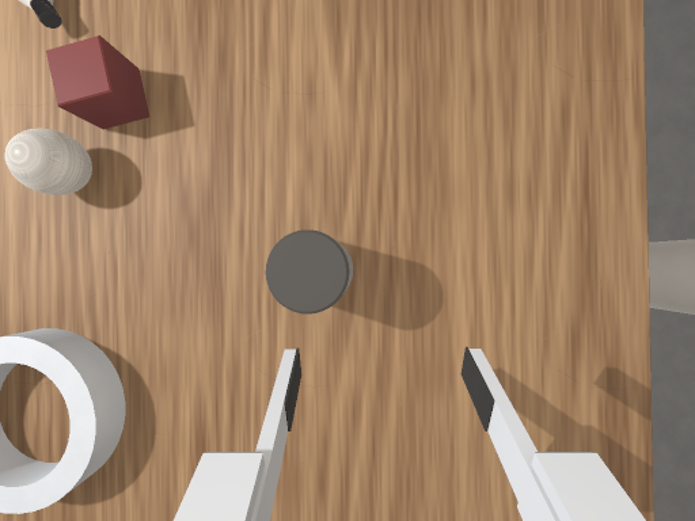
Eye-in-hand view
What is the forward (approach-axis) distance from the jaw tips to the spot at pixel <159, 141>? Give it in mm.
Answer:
137 mm.
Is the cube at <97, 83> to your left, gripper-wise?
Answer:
Yep.
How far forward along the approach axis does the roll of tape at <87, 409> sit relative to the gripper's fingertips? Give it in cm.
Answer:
4.5 cm.
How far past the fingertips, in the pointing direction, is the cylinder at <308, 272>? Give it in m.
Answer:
0.048 m.
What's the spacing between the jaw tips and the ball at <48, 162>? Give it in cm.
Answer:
21.8 cm.
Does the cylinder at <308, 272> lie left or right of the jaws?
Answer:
Left.
